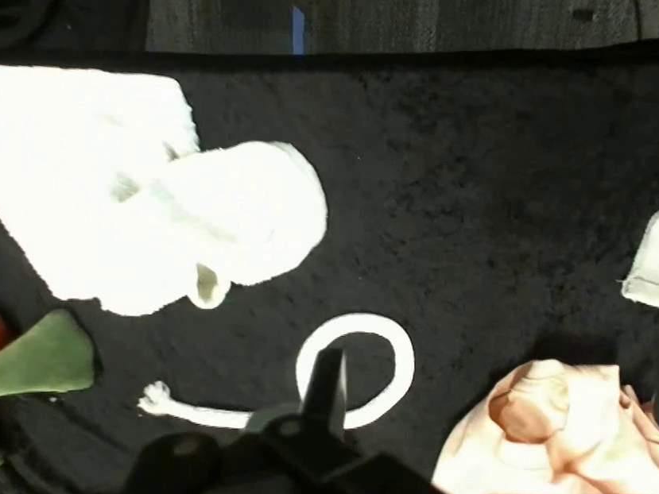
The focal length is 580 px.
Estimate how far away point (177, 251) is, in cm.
38.4
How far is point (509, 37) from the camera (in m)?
1.21
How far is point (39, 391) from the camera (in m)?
0.46
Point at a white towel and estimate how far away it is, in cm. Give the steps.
Location: (88, 183)
Edges: (137, 316), (149, 75)
Apparent size = √((149 − 137)² + (316 − 75)²) = 241 px
Actual size ≈ 17.7 cm
Distance = focal length × actual size ÷ apparent size = 580 × 17.7 ÷ 241 = 42.6 cm
